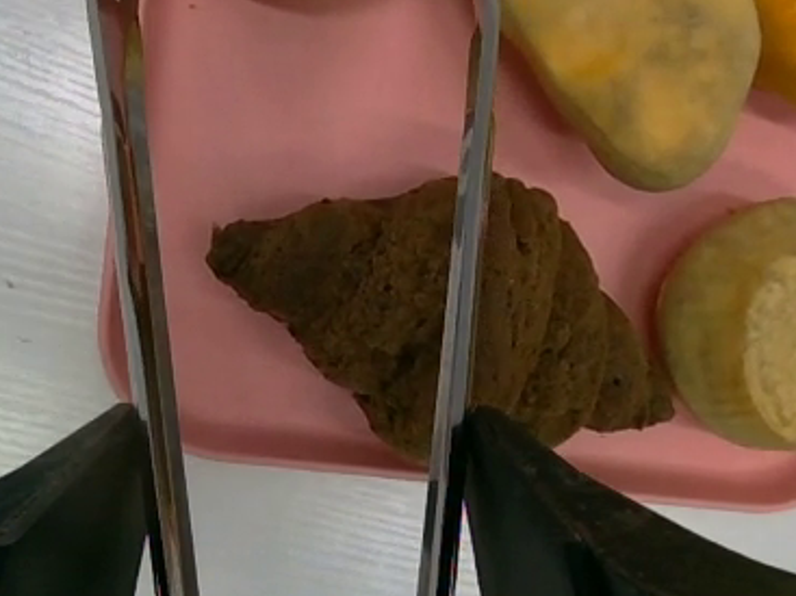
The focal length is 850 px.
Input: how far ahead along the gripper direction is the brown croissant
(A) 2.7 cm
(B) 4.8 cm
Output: B
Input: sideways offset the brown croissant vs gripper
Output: 0.7 cm to the right
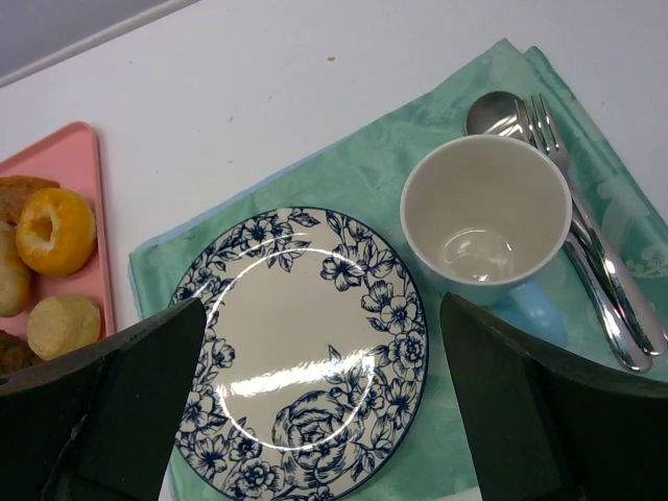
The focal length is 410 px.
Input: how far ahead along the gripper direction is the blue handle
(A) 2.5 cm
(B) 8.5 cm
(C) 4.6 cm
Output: A
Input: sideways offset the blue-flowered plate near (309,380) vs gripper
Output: 1.4 cm to the left
